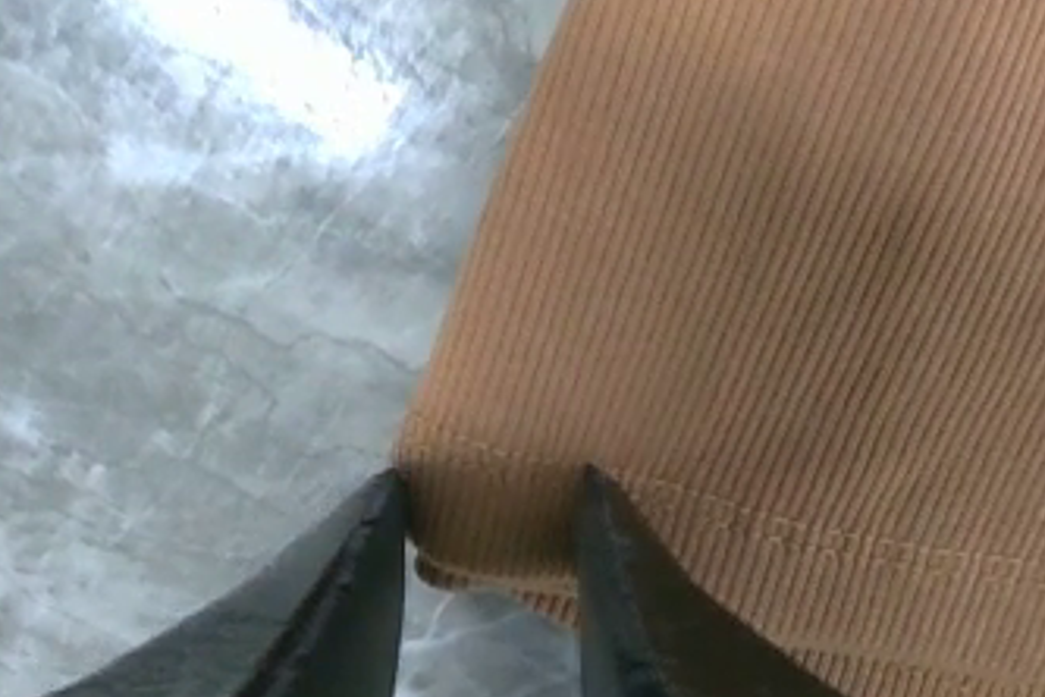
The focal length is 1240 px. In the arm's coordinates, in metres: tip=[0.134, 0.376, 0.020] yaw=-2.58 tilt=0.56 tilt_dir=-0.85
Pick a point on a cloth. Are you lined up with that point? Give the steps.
Cloth: pixel (996, 227)
Going straight down, the gripper lands at: (488, 501)
Offset right in the image: about 0.056 m
Offset up in the image: about 0.035 m
Image right, in the arm's axes = (cos(yaw), sin(yaw)) = (cos(-2.58), sin(-2.58)) = (-0.846, -0.533)
Image up, in the arm's axes = (-sin(yaw), cos(yaw)) = (0.533, -0.846)
Move = offset right * image right + offset up * image up = 0.056 * (-0.846, -0.533) + 0.035 * (0.533, -0.846) = (-0.029, -0.059) m
Goal = tip + move = (0.134, 0.376) + (-0.029, -0.059) = (0.105, 0.317) m
Distance to move = sqrt((-0.029)^2 + (-0.059)^2) = 0.066 m
Lined up (within 0.02 m)? 0.066 >= 0.02, so no
